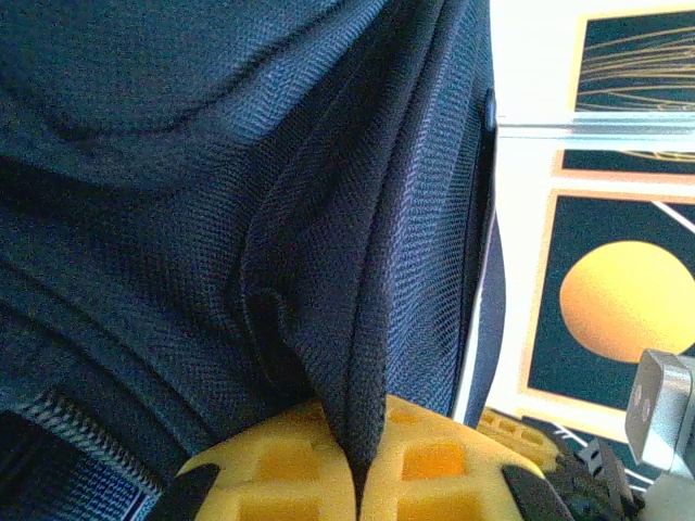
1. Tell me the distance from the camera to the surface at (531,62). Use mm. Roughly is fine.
548
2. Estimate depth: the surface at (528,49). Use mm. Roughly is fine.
523
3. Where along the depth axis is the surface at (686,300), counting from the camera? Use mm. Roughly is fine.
595
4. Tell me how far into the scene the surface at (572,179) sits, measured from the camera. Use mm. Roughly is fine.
678
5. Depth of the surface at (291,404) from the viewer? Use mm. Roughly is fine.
84
